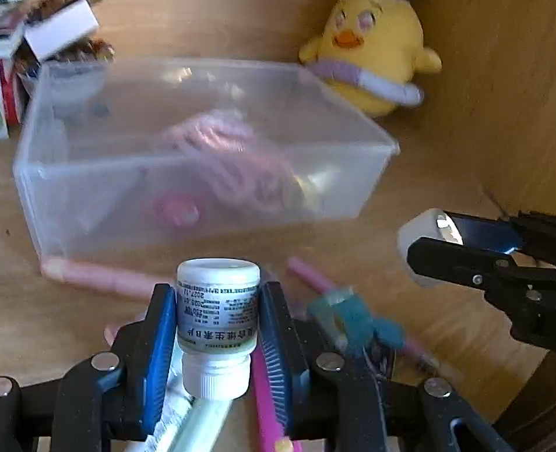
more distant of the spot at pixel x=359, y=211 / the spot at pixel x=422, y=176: spot at pixel x=422, y=176
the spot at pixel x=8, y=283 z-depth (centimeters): 17.0
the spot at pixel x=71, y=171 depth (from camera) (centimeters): 15.2
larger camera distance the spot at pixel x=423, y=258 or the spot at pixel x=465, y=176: spot at pixel x=465, y=176
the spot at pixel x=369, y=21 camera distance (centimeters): 38.3
